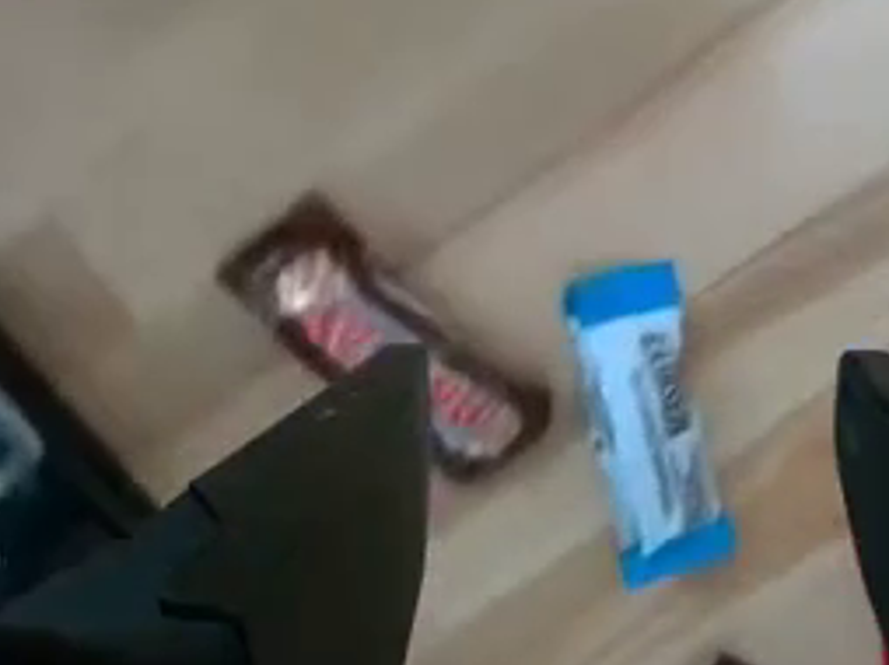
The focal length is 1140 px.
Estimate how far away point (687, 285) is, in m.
0.320
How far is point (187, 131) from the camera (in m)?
0.315
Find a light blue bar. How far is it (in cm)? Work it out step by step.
Location: (645, 421)
Endpoints: (615, 268), (682, 575)
Apparent span = √((682 - 615)² + (575 - 268)²) = 314 px
Actual span ≈ 9.2 cm
Depth = focal length × actual span / apparent span = 1140 × 9.2 / 314 = 33.4 cm
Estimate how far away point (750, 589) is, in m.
0.340
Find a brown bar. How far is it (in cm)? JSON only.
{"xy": [323, 295], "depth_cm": 30.0}
